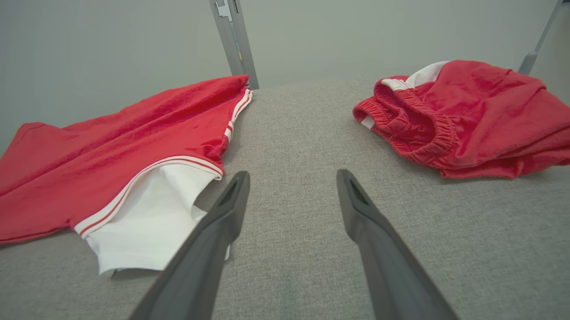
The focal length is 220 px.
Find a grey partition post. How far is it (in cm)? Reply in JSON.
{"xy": [234, 17], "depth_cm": 60.8}
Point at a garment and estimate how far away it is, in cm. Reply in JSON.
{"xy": [468, 117], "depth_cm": 21.2}
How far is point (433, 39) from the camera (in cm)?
67.5
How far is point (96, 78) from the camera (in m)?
0.67
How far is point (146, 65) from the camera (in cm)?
65.9
